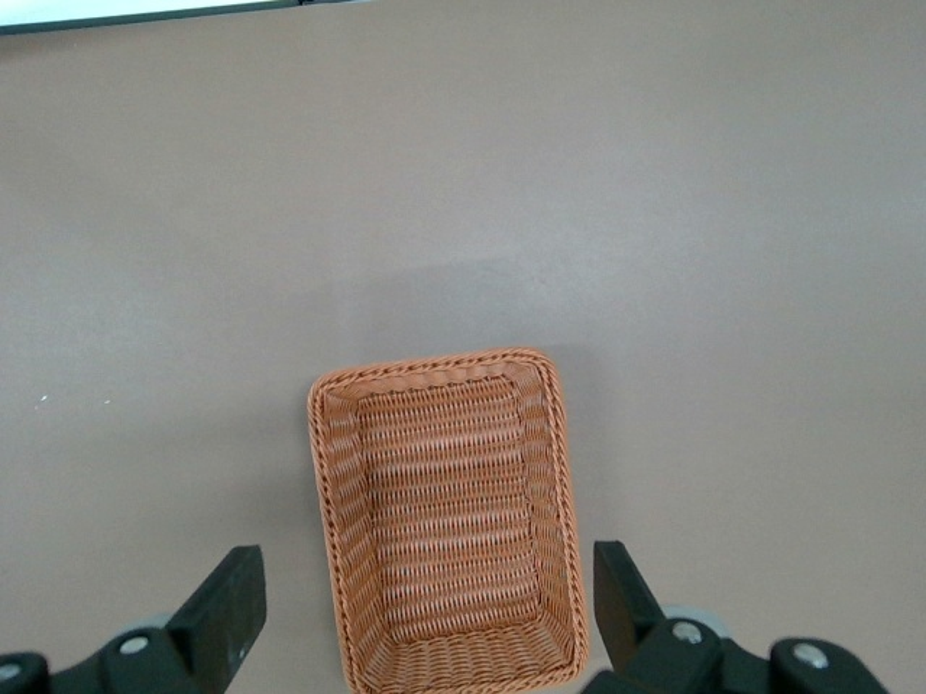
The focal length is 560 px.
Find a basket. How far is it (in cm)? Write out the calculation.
Position in the image: (442, 466)
Opposite edges: (325, 542), (574, 512)
Span in the image = sqrt((574 - 325)**2 + (542 - 512)**2) = 251 px
True span ~ 24.4 cm
Depth = focal length * true span / span in the image = 560 * 24.4 / 251 = 54.4 cm
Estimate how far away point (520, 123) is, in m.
0.584
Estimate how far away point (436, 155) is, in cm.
58.6
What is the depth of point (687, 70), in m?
0.582
